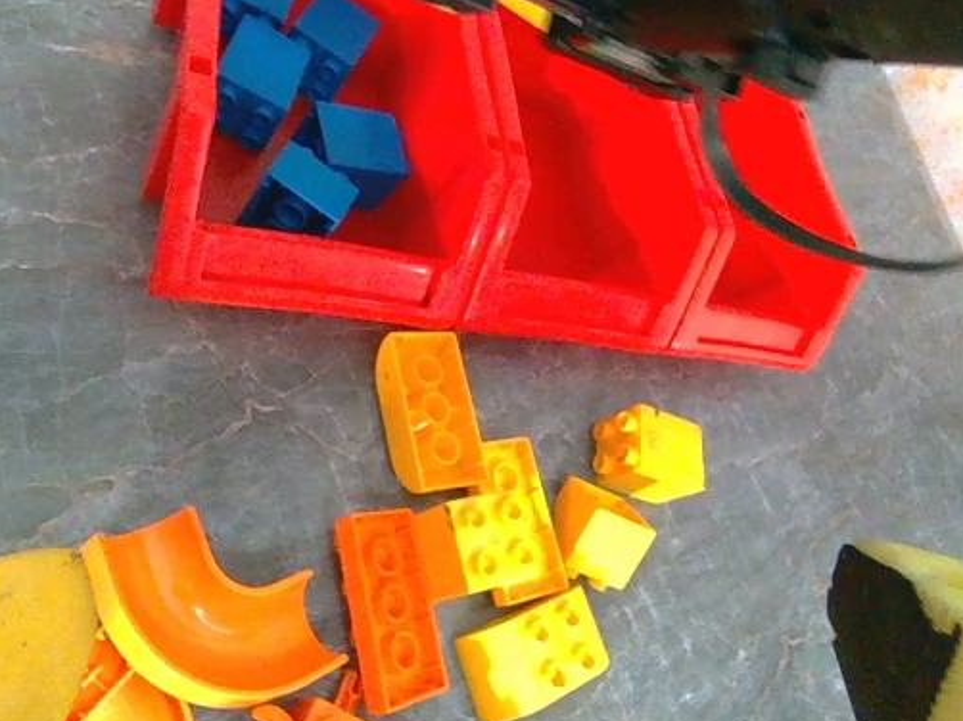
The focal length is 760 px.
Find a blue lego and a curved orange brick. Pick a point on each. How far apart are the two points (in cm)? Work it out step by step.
Blue lego: pixel (334, 25), depth: about 33.9 cm
Curved orange brick: pixel (219, 643), depth: about 22.8 cm
Gap in the image plane: about 22.9 cm
Depth gap = 33.9 - 22.8 = 11.1 cm
Distance = sqrt(gap in the image plane^2 + depth gap^2) = sqrt(22.9^2 + 11.1^2) = 25.4 cm
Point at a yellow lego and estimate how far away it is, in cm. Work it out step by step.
Location: (522, 662)
Edge pixels: (513, 613), (552, 703)
Apparent size = sqrt((552 - 513)^2 + (703 - 613)^2) = 98 px
Real size: about 3.4 cm
Distance = focal length * real size / apparent size = 760 * 3.4 / 98 = 26.4 cm
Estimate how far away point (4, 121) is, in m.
0.278
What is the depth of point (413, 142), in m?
0.340
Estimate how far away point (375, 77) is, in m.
0.380
